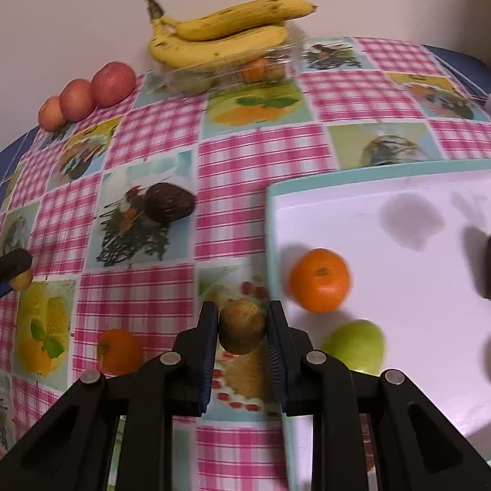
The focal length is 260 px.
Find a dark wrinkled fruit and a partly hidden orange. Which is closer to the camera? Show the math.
Dark wrinkled fruit: pixel (167, 203), depth: about 19.9 cm
Partly hidden orange: pixel (319, 279), depth: about 13.9 cm
Depths: 13.9 < 19.9
Closer to the camera: partly hidden orange
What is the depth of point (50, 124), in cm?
35.3
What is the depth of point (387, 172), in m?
0.168
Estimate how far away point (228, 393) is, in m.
0.153
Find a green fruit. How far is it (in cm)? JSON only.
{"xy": [357, 342], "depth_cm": 11.8}
